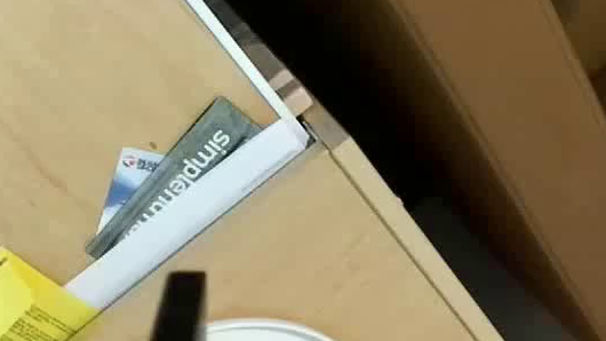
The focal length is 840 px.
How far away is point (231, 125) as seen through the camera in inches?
22.68

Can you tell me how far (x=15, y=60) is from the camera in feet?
1.775

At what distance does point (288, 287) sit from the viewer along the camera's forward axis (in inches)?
25.21

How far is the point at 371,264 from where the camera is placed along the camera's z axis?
0.650m

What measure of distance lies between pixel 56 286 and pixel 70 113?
5.31 inches

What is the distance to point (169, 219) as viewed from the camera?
606mm

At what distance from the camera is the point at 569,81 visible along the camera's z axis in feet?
2.002

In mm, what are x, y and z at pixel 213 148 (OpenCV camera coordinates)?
(-62, -15, 582)

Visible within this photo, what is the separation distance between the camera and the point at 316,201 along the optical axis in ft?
2.013

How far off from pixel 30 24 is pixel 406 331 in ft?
1.237

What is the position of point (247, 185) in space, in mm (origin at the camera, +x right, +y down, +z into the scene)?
(-40, 11, 594)

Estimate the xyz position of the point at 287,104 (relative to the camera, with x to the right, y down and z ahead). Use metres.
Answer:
(-0.011, -0.045, 0.581)

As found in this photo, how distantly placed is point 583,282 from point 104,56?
0.437 metres

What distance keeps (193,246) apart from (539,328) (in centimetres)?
53.5

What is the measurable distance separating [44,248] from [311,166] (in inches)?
7.95

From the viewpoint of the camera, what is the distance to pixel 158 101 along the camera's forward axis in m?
0.573

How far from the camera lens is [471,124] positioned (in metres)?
0.611

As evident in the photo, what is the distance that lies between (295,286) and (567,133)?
23.5 centimetres
